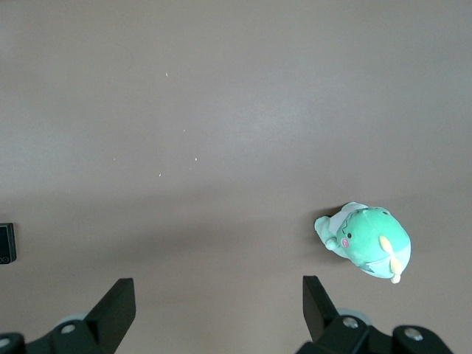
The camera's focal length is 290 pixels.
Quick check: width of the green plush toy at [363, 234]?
~3.8 inches
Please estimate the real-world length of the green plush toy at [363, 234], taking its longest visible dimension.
~5.8 inches
